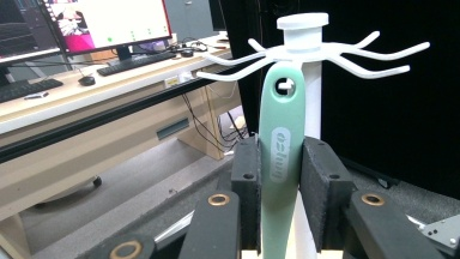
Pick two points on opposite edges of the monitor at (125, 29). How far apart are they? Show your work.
Physical span: about 61.9 cm
Endpoints: (54, 29), (170, 29)
Span in the image = 170 - 54 = 116 px
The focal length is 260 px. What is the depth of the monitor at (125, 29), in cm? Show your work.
Depth = focal length * physical span / span in the image = 260 * 61.9 / 116 = 138.7 cm
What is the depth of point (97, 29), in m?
1.403
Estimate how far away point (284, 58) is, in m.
0.142
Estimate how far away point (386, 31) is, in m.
1.008
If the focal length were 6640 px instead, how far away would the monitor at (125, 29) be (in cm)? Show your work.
Depth = focal length * physical span / span in the image = 6640 * 61.9 / 116 = 3543.2 cm
